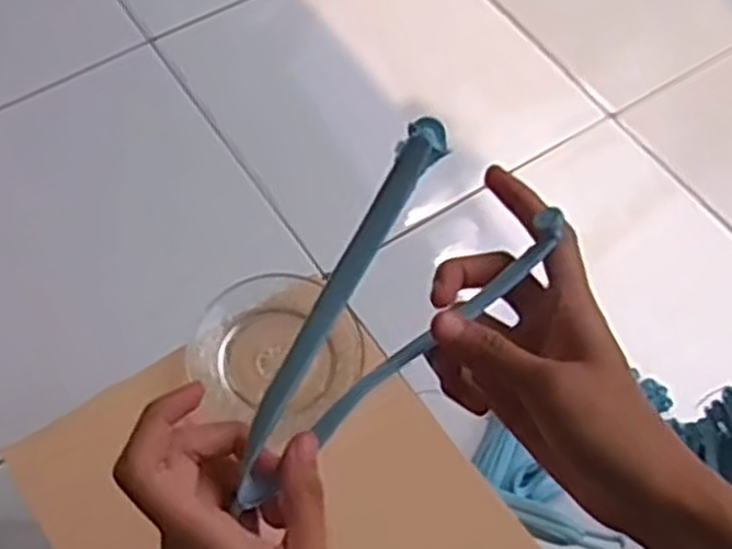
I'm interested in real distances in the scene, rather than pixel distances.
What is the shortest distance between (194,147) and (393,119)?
245mm

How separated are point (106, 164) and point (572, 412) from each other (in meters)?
0.760

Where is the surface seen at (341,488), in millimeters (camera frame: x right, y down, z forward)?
(-16, 135, 540)

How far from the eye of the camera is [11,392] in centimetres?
88.3

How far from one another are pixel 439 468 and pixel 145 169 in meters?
0.578

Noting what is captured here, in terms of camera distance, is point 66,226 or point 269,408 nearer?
point 269,408

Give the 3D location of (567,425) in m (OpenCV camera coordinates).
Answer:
(0.075, 0.056, 0.320)

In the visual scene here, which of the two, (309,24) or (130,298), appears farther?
(309,24)

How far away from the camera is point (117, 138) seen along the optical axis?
96.6 centimetres

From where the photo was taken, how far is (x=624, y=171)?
99.1cm

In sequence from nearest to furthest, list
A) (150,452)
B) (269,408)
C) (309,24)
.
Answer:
(150,452) → (269,408) → (309,24)

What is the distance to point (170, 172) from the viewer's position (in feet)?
3.168

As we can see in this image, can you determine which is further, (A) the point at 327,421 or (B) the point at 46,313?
(B) the point at 46,313

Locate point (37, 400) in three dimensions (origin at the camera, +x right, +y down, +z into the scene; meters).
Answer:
(-0.342, 0.131, 0.886)

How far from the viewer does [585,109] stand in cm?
100.3

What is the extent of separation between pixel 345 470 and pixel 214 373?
0.107 m

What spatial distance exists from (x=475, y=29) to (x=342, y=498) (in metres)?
0.729

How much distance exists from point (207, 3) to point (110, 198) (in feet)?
0.979

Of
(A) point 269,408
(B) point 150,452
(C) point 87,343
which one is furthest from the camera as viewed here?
(C) point 87,343

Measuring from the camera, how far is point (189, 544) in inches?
11.69

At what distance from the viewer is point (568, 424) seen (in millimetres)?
319

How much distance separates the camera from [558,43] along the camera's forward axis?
1.037m

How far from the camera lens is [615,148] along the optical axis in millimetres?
989
